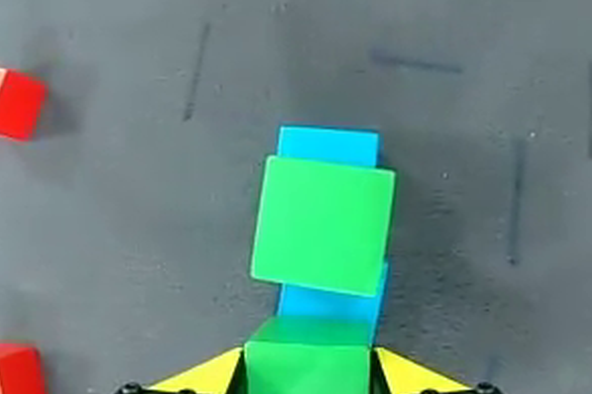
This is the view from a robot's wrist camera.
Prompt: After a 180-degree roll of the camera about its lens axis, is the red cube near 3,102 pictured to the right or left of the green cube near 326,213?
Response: Right

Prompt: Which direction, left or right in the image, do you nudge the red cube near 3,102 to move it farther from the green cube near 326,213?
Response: Left

